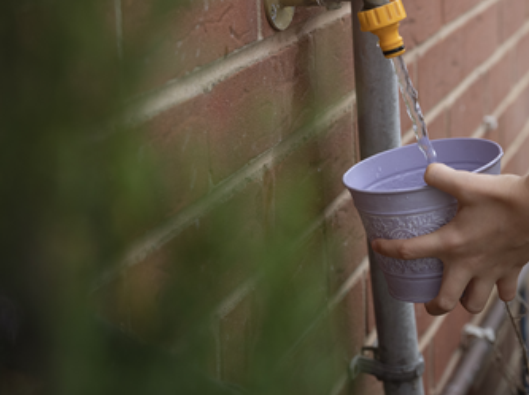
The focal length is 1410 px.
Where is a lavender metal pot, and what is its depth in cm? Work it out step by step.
Location: (413, 205)
Endpoints: (389, 294), (442, 138)
Size in the image = sqrt((442 - 389)^2 + (294 - 138)^2) = 165 px
True size: about 11.9 cm
Distance = focal length * true size / size in the image = 1410 * 11.9 / 165 = 101.7 cm
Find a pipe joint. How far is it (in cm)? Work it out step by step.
Location: (386, 368)
Endpoints: (351, 365), (423, 371)
Size in the image = sqrt((423 - 351)^2 + (371 - 365)^2) = 72 px
True size: about 6.2 cm
Distance = focal length * true size / size in the image = 1410 * 6.2 / 72 = 121.4 cm
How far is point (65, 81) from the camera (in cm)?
56.5
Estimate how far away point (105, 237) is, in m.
0.574
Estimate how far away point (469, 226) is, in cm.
98.2
